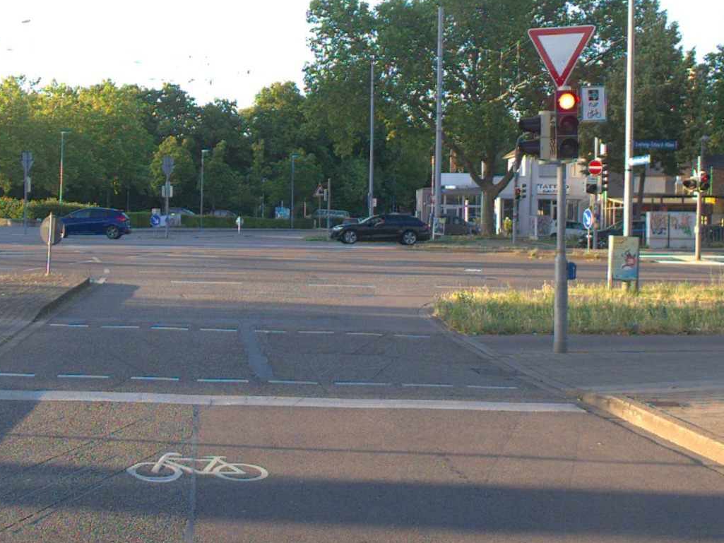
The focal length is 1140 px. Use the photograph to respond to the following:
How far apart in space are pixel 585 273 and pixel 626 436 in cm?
2184

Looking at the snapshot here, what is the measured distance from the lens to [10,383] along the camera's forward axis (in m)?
10.5

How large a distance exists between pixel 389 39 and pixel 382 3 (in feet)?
14.8

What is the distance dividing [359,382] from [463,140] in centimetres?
5316

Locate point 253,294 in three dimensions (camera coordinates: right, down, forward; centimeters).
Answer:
(-213, 44, 2223)

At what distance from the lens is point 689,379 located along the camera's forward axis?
38.7 ft

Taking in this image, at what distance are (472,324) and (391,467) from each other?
976 centimetres

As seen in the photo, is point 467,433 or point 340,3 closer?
point 467,433

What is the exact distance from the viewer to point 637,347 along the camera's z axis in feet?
49.1

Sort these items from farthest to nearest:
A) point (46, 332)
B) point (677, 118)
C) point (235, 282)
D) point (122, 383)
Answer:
point (677, 118) → point (235, 282) → point (46, 332) → point (122, 383)

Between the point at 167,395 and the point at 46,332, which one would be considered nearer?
the point at 167,395

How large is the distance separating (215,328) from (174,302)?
377 cm

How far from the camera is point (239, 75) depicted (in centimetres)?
3812

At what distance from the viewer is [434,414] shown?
31.6 ft

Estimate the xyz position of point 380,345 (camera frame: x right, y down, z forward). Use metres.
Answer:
(0.22, 0.90, 14.67)

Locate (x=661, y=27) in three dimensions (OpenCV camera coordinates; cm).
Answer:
(1548, -1207, 6025)

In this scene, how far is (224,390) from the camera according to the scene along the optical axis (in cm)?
1053

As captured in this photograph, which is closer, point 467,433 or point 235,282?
point 467,433

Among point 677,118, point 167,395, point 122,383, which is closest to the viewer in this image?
point 167,395

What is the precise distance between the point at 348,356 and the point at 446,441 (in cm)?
519

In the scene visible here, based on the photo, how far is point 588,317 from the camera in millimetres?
18055

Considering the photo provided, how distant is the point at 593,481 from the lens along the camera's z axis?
24.0ft

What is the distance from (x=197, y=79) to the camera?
40.0m
